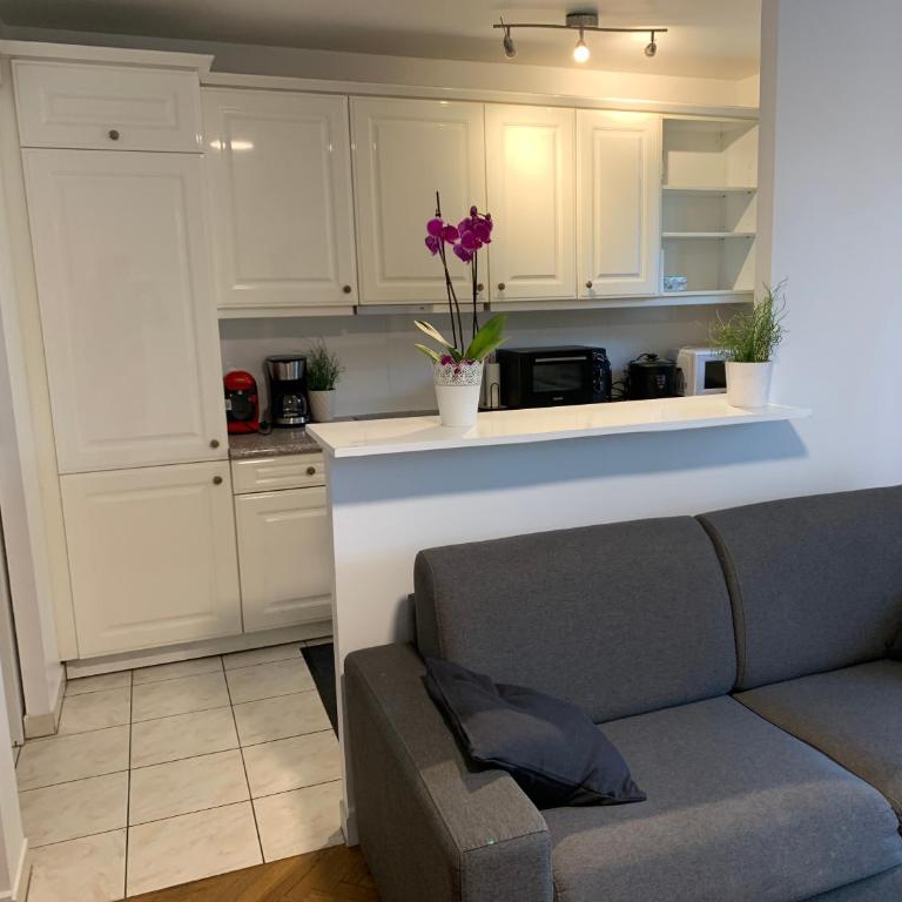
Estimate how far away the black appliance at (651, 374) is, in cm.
454.7
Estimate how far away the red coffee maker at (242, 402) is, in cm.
383.8
